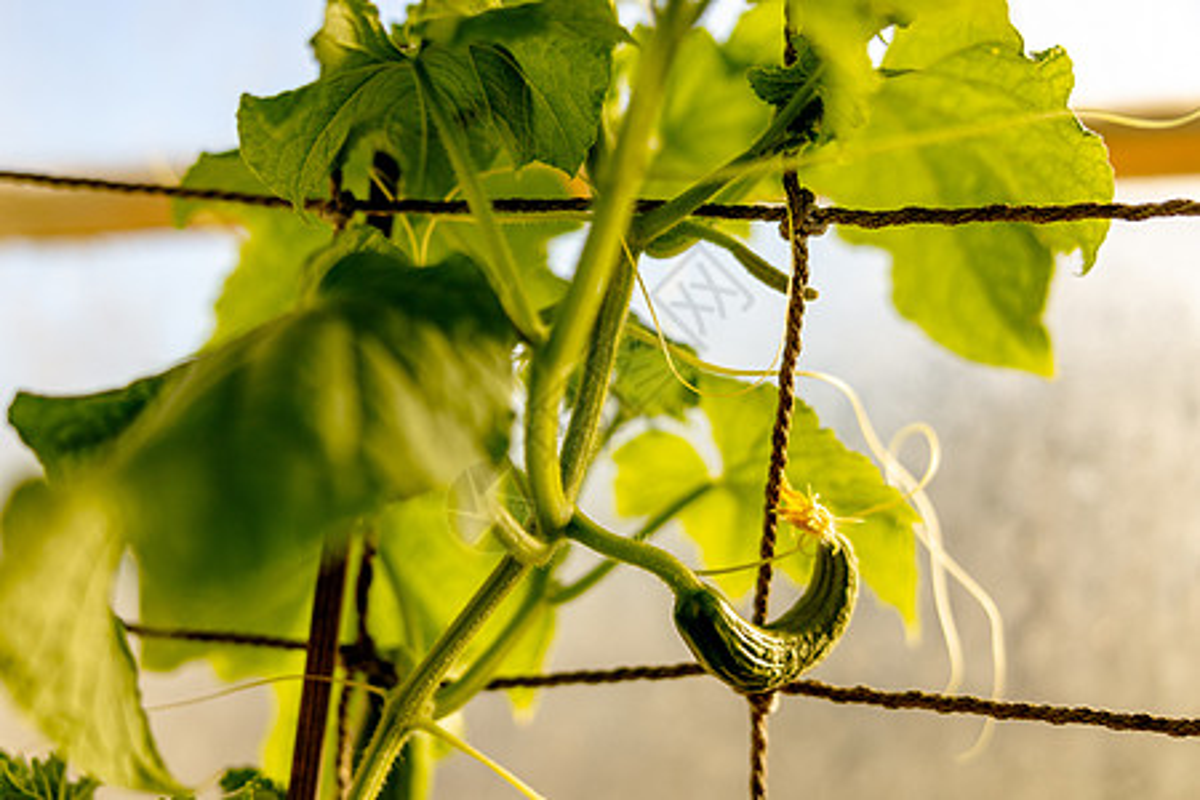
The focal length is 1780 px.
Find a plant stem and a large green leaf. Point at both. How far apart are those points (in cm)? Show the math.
Plant stem: pixel (484, 217), depth ≈ 45.6 cm
Large green leaf: pixel (974, 164), depth ≈ 58.8 cm
Gap in the image plane ≈ 15.7 cm
Depth gap = 58.8 − 45.6 = 13.2 cm
Total distance = √(gap in the image plane² + depth gap²) = √(15.7² + 13.2²) = 20.5 cm
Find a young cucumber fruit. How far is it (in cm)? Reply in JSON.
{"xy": [780, 636], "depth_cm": 48.4}
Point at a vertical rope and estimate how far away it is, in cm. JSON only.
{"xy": [777, 449], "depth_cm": 51.1}
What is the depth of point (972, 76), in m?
0.57
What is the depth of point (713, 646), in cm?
45.9
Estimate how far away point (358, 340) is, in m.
0.41
